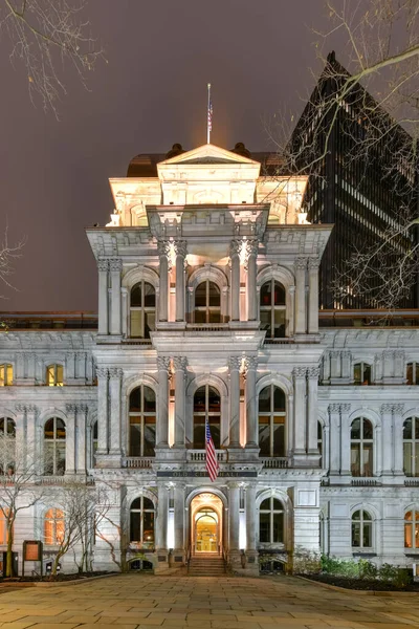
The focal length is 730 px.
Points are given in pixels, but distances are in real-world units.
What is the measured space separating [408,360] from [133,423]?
18963mm

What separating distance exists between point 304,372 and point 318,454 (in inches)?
188

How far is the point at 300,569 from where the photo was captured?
40.8 meters

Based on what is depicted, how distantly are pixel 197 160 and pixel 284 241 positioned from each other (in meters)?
7.14

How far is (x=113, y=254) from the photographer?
44312 mm

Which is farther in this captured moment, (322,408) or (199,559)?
(322,408)

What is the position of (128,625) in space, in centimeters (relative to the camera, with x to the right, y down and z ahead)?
(-174, 664, 1552)

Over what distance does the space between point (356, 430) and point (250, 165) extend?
19.0 meters

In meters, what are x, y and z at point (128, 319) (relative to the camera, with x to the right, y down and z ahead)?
(-4.96, 0.29, 44.28)

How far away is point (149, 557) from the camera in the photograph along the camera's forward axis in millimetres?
41812

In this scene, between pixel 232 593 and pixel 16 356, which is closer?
pixel 232 593

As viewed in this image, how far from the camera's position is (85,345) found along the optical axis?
49844 mm

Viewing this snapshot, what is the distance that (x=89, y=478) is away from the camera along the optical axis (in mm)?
47844

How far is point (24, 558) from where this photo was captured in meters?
32.9

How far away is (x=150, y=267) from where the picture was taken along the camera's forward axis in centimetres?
4428

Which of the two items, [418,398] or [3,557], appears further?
[418,398]

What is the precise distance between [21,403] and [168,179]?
1838cm

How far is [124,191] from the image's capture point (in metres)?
46.6

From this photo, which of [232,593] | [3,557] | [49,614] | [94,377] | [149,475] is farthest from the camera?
[94,377]

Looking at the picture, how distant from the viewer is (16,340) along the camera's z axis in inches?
1957

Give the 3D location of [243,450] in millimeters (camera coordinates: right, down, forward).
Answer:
(1888, 7522, 40219)

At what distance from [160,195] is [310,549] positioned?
76.4 feet

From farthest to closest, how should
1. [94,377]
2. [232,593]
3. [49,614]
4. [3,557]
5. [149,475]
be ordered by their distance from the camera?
[94,377] > [149,475] > [3,557] > [232,593] > [49,614]
